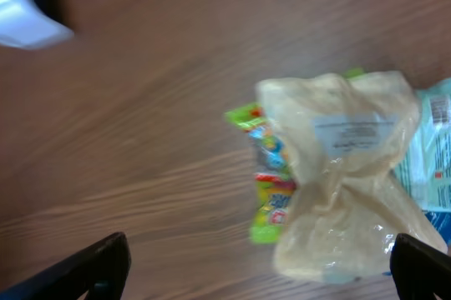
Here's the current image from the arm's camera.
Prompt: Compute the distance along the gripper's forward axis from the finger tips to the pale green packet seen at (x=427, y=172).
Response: About 5.6 inches, forward only.

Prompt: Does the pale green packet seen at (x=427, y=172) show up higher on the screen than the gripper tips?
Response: Yes.

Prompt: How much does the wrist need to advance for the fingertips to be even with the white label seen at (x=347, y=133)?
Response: Still 5.3 inches.

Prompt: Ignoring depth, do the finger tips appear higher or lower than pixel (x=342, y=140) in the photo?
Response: The finger tips are lower in the photo.

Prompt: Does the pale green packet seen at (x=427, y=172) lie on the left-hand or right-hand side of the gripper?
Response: right

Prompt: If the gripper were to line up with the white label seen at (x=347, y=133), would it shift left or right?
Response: Right, no doubt.

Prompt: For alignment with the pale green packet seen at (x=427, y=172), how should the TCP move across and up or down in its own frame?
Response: Go 6.0 inches right and 2.0 inches down.

